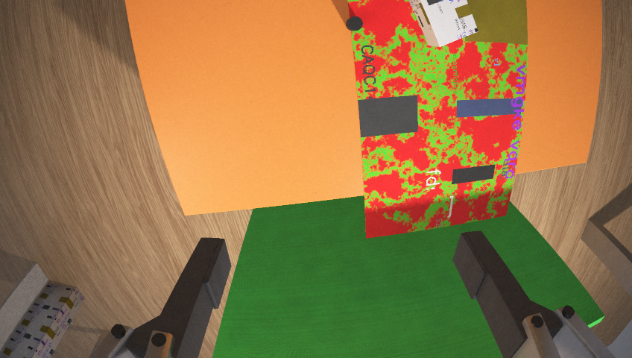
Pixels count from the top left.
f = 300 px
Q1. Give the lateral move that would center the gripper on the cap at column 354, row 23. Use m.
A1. Around 0.029 metres to the right.

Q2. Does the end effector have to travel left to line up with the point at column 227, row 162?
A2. Yes.

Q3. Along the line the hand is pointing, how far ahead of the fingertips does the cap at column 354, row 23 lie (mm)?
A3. 252 millimetres or so.

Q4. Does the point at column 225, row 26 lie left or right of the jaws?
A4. left

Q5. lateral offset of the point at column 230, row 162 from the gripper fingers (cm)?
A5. 13.1 centimetres to the left, more or less.

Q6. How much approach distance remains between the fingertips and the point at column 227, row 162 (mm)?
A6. Around 274 millimetres to go.

